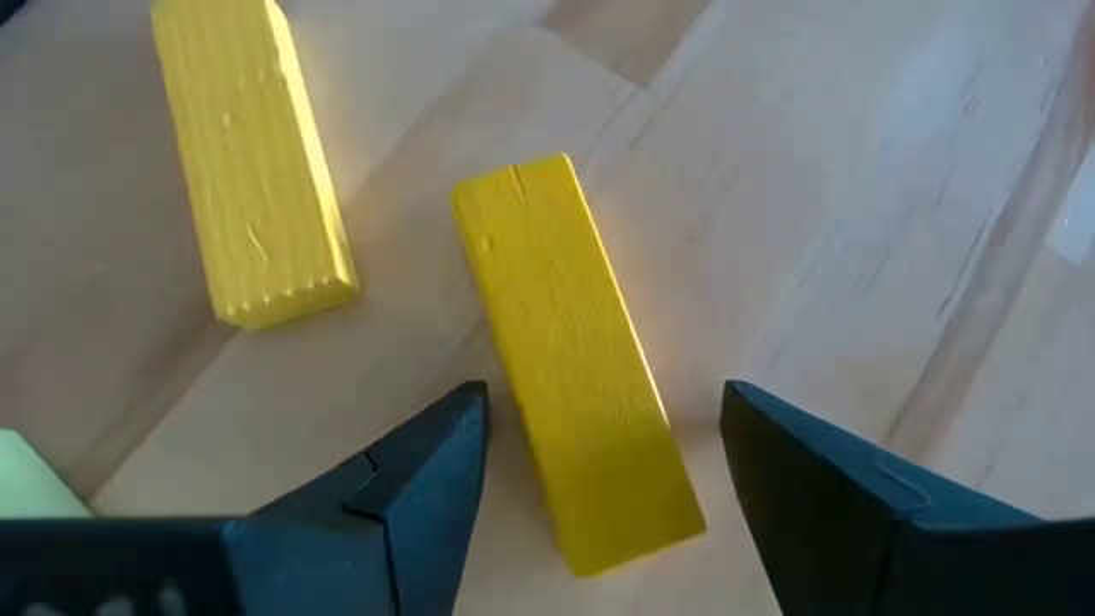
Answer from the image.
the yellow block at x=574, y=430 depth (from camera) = 9.4 cm.
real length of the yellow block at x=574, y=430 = 7.3 cm.
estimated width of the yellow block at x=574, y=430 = 2.4 cm.
